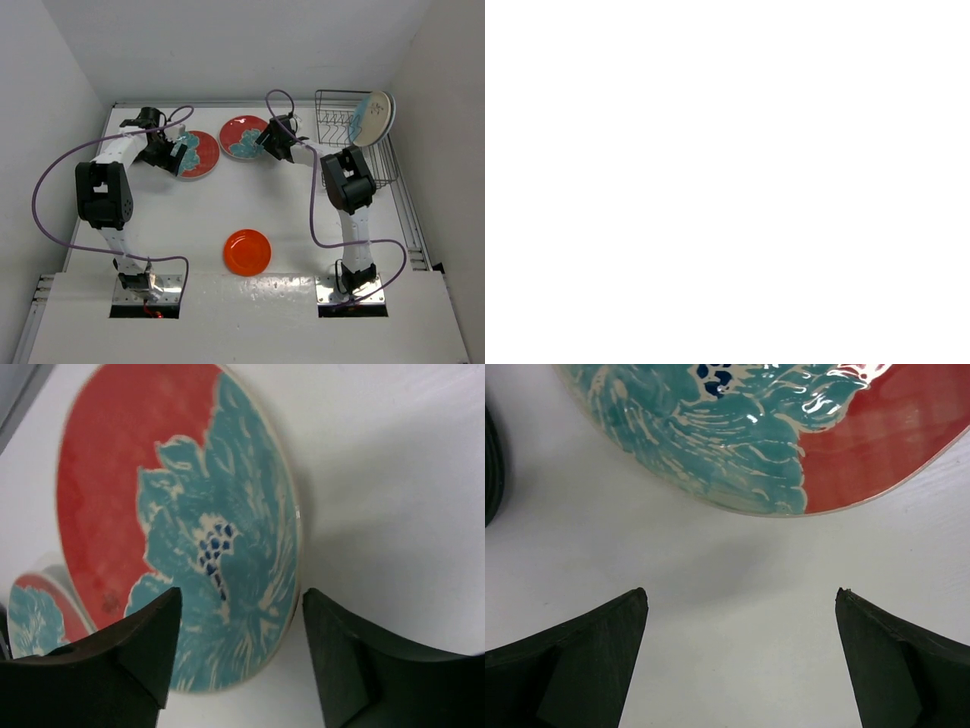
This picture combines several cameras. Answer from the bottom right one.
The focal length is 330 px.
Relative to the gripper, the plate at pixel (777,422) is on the right.
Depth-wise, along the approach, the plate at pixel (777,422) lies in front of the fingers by 7.9 cm.
